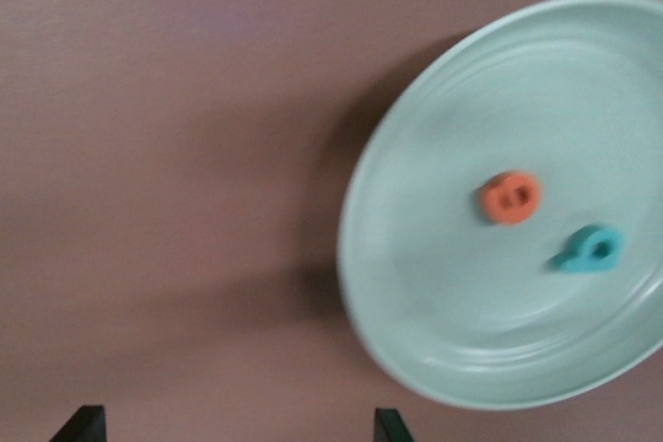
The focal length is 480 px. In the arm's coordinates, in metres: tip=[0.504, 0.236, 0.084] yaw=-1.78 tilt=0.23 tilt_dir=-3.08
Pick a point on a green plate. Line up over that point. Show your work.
Green plate: pixel (458, 319)
Spot straight below the gripper: (242, 305)
Gap right in the image ≈ 0.115 m
Gap up in the image ≈ -0.010 m
Image right, in the arm's axes = (cos(yaw), sin(yaw)) = (cos(-1.78), sin(-1.78)) = (-0.208, -0.978)
Image up, in the arm's axes = (-sin(yaw), cos(yaw)) = (0.978, -0.208)
Move = gap right × image right + gap up × image up = 0.115 × (-0.208, -0.978) + (-0.010) × (0.978, -0.208) = (-0.034, -0.110) m
Goal = tip + move = (0.504, 0.236) + (-0.034, -0.110) = (0.470, 0.126) m
Length of the move = √((-0.034)² + (-0.110)²) = 0.115 m
Already lined up (within 0.02 m)? 0.115 ≥ 0.02, so no
